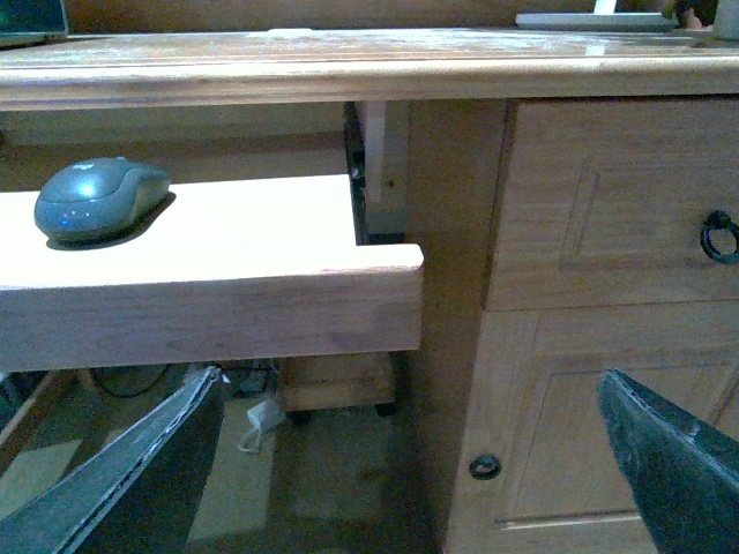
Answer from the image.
Query: Relative to the gripper's fingertips, what are the x, y and z of the dark handle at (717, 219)? Camera axes x forward, y left, z up; units centimetres.
Result: 30.5, -30.1, 7.8
